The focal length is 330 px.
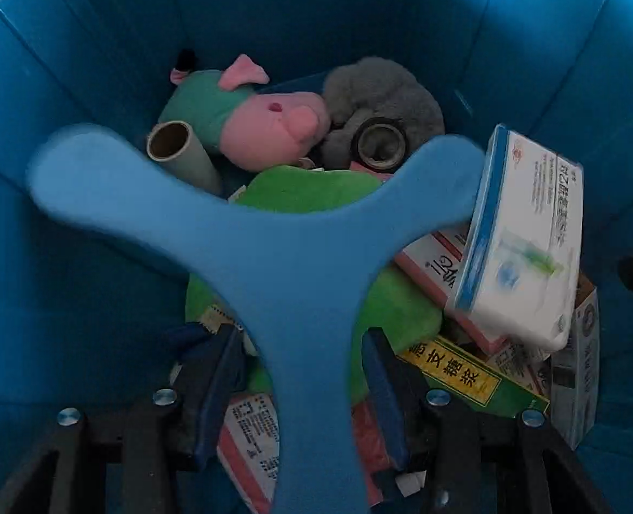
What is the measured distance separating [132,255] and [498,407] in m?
0.258

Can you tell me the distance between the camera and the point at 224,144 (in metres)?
0.281

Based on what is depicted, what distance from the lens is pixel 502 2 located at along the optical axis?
17.5cm

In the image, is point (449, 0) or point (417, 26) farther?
point (417, 26)

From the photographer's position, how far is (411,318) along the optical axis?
0.194 m

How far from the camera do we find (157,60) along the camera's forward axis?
26.8 cm

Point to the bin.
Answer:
[45, 47]

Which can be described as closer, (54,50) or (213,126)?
(54,50)

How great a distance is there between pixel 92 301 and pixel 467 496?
6.94 inches

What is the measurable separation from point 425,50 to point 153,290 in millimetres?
354

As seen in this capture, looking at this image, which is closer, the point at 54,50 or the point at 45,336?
the point at 45,336

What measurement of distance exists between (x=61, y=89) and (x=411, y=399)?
0.243 meters

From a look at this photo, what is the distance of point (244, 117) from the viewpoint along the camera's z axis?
27.4cm

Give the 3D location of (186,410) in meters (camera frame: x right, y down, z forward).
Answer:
(-0.031, 0.037, 0.070)

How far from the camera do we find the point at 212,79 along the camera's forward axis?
278 millimetres

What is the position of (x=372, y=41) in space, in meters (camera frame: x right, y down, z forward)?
(0.071, -0.261, 0.340)

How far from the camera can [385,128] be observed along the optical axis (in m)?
0.283

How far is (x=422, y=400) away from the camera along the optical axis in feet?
0.240
